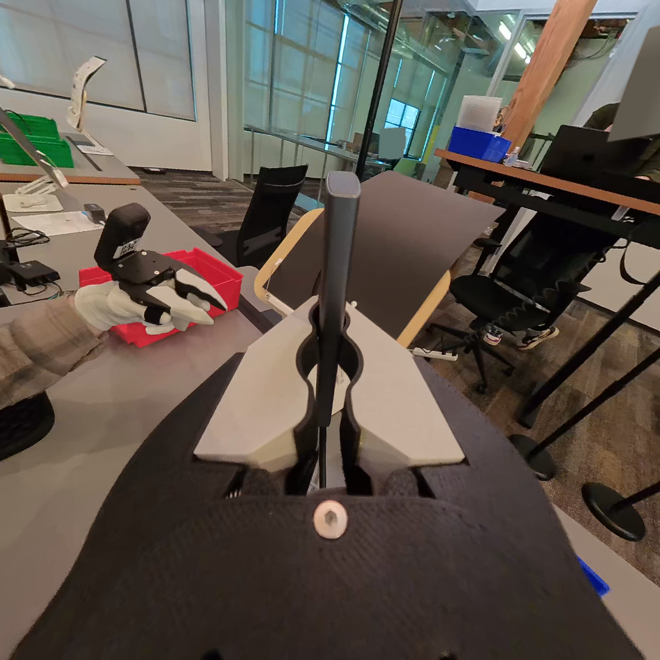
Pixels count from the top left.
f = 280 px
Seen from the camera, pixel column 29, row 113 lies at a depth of 337 cm.
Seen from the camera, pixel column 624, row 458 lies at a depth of 161 cm.
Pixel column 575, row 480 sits 142 cm from the camera.
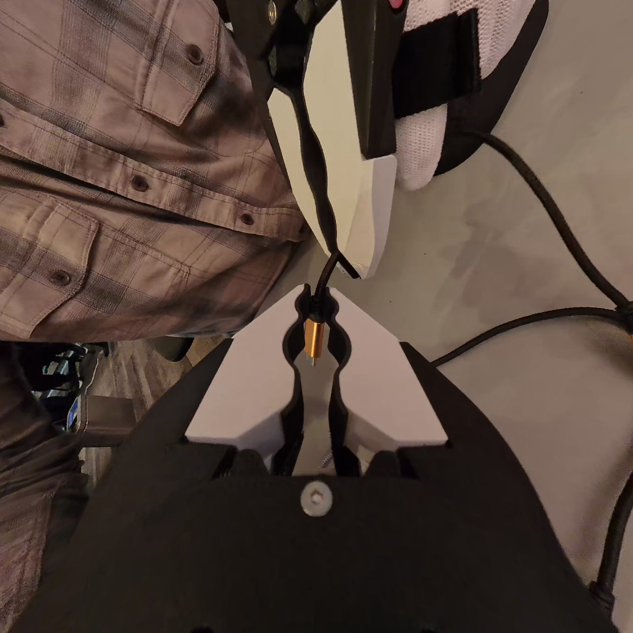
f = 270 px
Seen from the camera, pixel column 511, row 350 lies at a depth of 16 cm.
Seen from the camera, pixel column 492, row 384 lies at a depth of 16 cm.
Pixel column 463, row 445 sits 6 cm from the camera.
